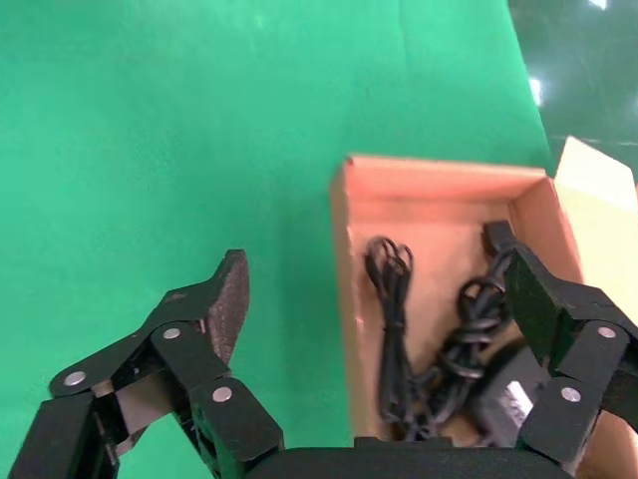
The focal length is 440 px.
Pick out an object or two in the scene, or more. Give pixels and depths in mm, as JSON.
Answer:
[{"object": "box", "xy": [441, 274], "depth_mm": 337}]

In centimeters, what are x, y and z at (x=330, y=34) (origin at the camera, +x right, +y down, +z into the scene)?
(1.2, -19.6, 41.6)

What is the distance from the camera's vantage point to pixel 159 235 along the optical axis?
30.3 cm

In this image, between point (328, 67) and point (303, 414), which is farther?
point (328, 67)

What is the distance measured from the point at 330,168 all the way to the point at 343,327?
5.14 inches

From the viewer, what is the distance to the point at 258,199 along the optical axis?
0.330 m

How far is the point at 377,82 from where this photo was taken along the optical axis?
1.333 feet

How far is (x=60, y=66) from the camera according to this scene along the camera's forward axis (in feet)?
1.101

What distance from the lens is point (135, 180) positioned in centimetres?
31.4

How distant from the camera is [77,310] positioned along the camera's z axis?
0.897 ft

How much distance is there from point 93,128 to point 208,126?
0.079 meters

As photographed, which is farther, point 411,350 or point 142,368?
point 411,350

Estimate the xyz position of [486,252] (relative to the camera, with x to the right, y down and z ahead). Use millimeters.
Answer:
(142, 11, 356)

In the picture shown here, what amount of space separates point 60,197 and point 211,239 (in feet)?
0.327

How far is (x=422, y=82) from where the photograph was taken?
1.380ft

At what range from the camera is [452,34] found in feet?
1.509
